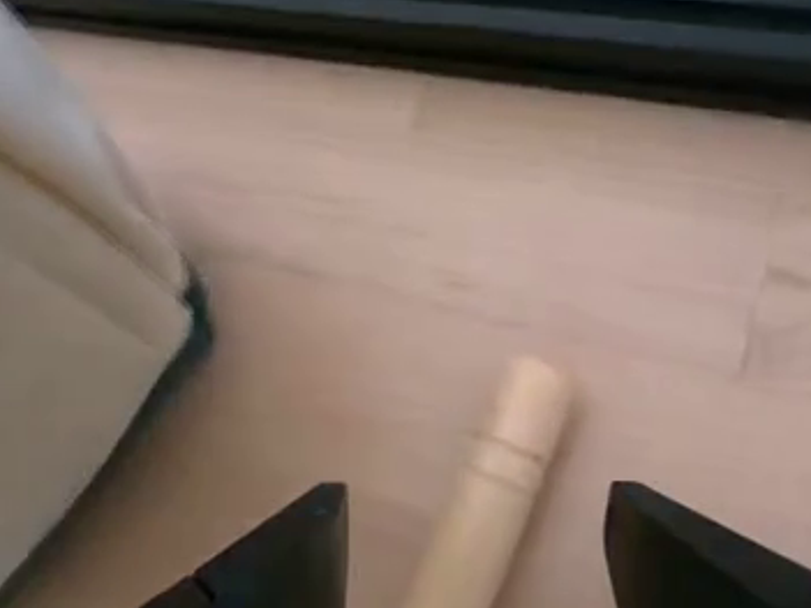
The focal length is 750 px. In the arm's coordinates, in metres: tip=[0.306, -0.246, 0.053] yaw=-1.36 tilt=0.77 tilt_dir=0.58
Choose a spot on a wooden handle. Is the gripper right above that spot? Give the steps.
Wooden handle: at (467, 562)
Spot straight below the gripper: (533, 552)
Error right in the image: about -0.012 m
Error up in the image: about -0.003 m
Image right, in the arm's axes = (cos(yaw), sin(yaw)) = (cos(-1.36), sin(-1.36)) = (0.209, -0.978)
Image up, in the arm's axes = (-sin(yaw), cos(yaw)) = (0.978, 0.209)
Move = error right * image right + error up * image up = -0.012 * (0.209, -0.978) + (-0.003) * (0.978, 0.209) = (-0.005, 0.011) m
Goal = tip + move = (0.306, -0.246) + (-0.005, 0.011) = (0.301, -0.235) m
Length of the move = sqrt((-0.005)^2 + 0.011^2) = 0.012 m
Lined up (within 0.02 m)? 0.012 < 0.02, so yes
